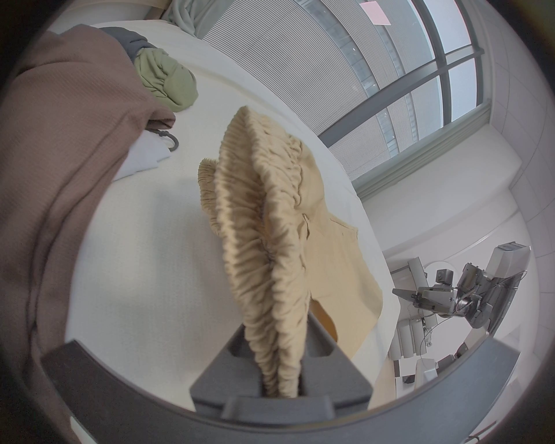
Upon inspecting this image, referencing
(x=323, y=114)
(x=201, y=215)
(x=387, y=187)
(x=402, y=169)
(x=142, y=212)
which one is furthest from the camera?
(x=387, y=187)

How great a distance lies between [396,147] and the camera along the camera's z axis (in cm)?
134.4

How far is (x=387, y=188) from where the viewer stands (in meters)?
1.777

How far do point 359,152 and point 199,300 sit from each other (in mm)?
1809

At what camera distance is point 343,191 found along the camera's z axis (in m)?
0.689

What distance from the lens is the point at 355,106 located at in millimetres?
1062

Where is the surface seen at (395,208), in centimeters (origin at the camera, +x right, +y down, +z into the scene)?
(156.3, -19.2, 167.4)

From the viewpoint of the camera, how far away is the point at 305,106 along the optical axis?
105.6cm

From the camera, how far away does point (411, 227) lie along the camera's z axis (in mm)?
1499

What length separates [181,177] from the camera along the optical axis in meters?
0.125

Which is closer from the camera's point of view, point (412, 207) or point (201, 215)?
point (201, 215)

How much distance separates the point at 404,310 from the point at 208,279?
2.936 meters

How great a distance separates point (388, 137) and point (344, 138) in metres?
0.551

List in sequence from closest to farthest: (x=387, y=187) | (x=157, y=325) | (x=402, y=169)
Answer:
(x=157, y=325) → (x=402, y=169) → (x=387, y=187)

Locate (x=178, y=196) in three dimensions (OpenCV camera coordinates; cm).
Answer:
(-8.6, -2.3, 11.6)

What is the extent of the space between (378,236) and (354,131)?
4.405ft

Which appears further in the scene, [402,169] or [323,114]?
[402,169]

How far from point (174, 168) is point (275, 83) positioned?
123.1cm

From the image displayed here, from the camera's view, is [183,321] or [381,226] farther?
[381,226]

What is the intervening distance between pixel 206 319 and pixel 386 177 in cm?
216.6

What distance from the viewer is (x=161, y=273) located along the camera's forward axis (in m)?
0.083

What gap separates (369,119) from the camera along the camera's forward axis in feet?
3.573

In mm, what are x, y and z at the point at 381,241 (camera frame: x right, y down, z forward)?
(1380, 252, 1732)
